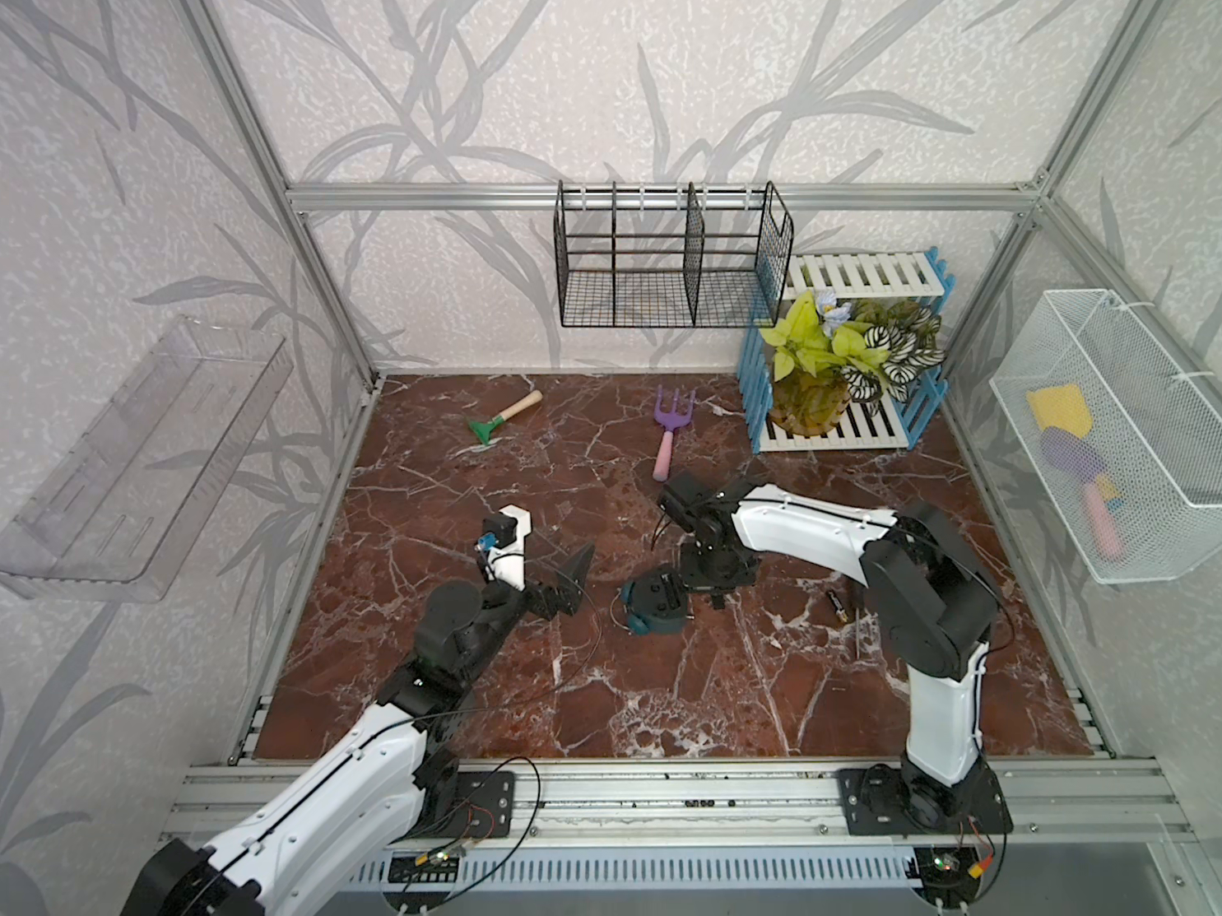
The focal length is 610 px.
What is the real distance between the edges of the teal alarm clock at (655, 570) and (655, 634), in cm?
9.0
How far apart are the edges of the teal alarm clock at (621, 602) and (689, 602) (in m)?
0.10
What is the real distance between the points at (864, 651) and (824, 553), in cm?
38.4
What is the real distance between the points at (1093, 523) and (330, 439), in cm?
121.4
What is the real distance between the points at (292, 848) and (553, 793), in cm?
38.5
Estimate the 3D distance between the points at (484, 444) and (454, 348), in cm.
24.1
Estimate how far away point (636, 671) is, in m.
0.86
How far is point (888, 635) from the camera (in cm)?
54.1
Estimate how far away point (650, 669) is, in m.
0.86
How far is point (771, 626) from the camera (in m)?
0.90
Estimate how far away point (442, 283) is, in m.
1.11
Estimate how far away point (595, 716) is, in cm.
82.3
